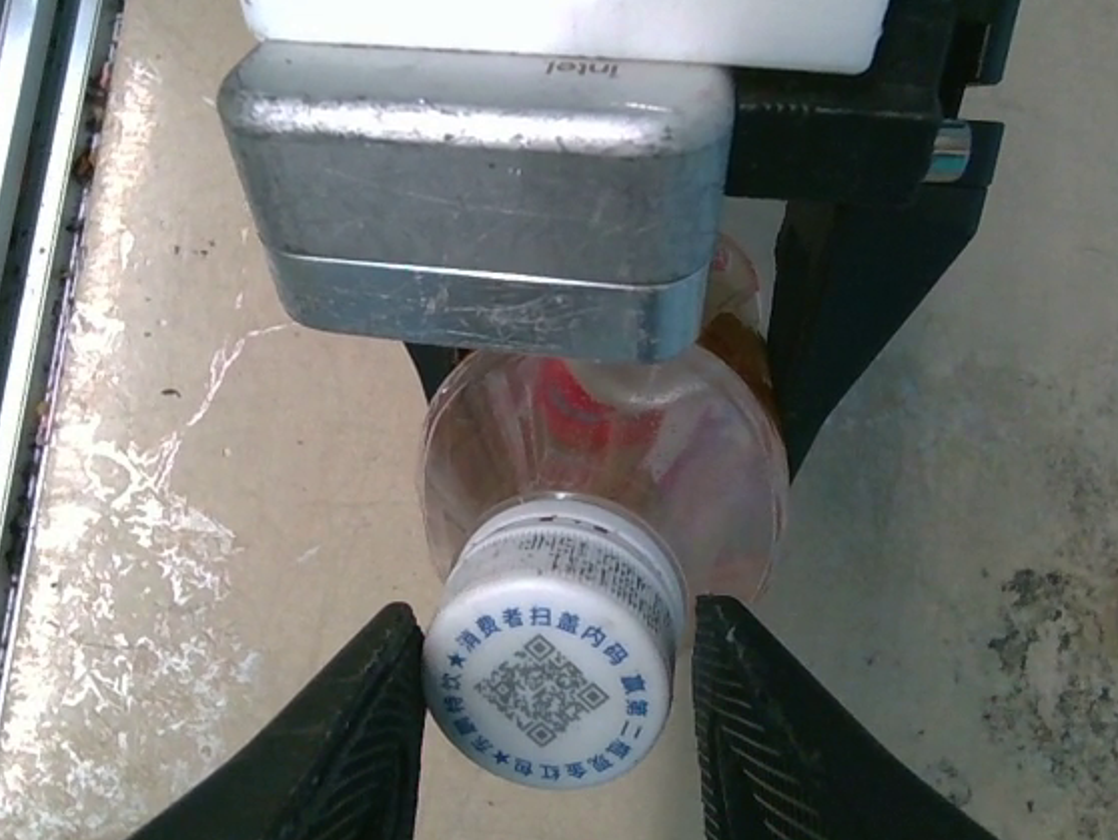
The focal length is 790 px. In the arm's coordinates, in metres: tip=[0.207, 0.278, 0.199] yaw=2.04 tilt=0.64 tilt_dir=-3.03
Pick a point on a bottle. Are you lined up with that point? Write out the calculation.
Bottle: at (596, 496)
Spot straight below the gripper: (561, 640)
Error right in the image ≈ 0.005 m
Error up in the image ≈ 0.017 m
Image right, in the arm's axes = (cos(yaw), sin(yaw)) = (cos(2.04), sin(2.04)) = (-0.452, 0.892)
Image up, in the arm's axes = (-sin(yaw), cos(yaw)) = (-0.892, -0.452)
Move = error right * image right + error up * image up = 0.005 * (-0.452, 0.892) + 0.017 * (-0.892, -0.452) = (-0.017, -0.003) m
Goal = tip + move = (0.207, 0.278) + (-0.017, -0.003) = (0.190, 0.275) m
Length of the move = sqrt((-0.017)^2 + (-0.003)^2) = 0.017 m
Lined up (within 0.02 m)? 0.017 < 0.02, so yes
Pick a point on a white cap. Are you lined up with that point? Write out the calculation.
White cap: at (560, 622)
Spot straight below the gripper: (561, 640)
Error right in the image ≈ -0.002 m
Error up in the image ≈ 0.004 m
Image right, in the arm's axes = (cos(yaw), sin(yaw)) = (cos(2.04), sin(2.04)) = (-0.452, 0.892)
Image up, in the arm's axes = (-sin(yaw), cos(yaw)) = (-0.892, -0.452)
Move = error right * image right + error up * image up = -0.002 * (-0.452, 0.892) + 0.004 * (-0.892, -0.452) = (-0.003, -0.004) m
Goal = tip + move = (0.207, 0.278) + (-0.003, -0.004) = (0.204, 0.274) m
Length of the move = sqrt((-0.003)^2 + (-0.004)^2) = 0.005 m
Lined up (within 0.02 m)? 0.005 < 0.02, so yes
